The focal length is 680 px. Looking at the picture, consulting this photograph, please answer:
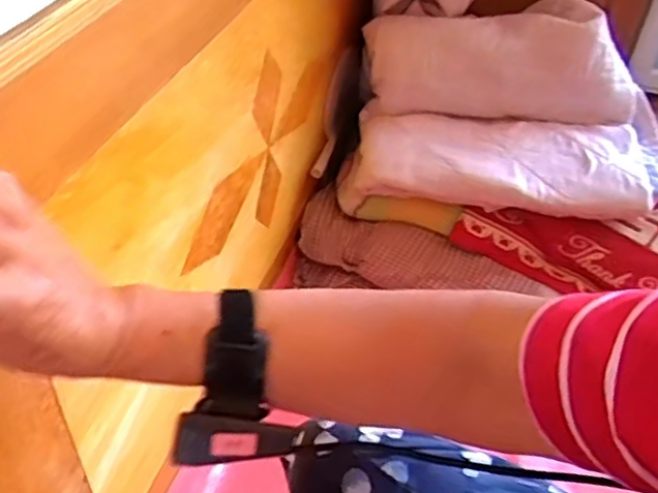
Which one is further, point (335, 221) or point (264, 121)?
point (335, 221)

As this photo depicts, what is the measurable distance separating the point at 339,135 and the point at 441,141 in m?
0.179

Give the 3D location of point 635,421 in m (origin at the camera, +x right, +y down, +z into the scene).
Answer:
(0.131, 0.075, 0.290)

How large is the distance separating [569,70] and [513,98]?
99 millimetres

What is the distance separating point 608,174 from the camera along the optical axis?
3.460 feet

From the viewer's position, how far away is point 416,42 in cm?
105.6

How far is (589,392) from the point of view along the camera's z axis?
1.024 ft

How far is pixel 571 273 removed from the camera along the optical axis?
1158 millimetres

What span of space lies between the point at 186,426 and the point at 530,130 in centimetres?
93.3

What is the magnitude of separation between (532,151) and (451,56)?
204 millimetres

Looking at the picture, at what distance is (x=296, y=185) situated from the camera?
44.40 inches

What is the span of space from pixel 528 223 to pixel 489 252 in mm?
80

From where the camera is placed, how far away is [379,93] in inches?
45.37

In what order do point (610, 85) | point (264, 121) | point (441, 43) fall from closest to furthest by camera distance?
point (264, 121)
point (441, 43)
point (610, 85)

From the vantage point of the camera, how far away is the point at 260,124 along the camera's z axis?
0.851 metres

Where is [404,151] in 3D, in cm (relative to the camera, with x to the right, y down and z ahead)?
(12.2, -15.4, 110.1)

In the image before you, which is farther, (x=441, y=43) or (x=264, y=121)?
(x=441, y=43)

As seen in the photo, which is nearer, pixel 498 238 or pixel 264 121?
pixel 264 121

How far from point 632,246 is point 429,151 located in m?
0.374

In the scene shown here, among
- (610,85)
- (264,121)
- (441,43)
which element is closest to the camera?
(264,121)

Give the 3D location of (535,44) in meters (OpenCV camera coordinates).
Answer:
(0.329, -0.322, 1.084)

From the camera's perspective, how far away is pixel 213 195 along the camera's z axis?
75.5cm

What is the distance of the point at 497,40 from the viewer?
1066 millimetres
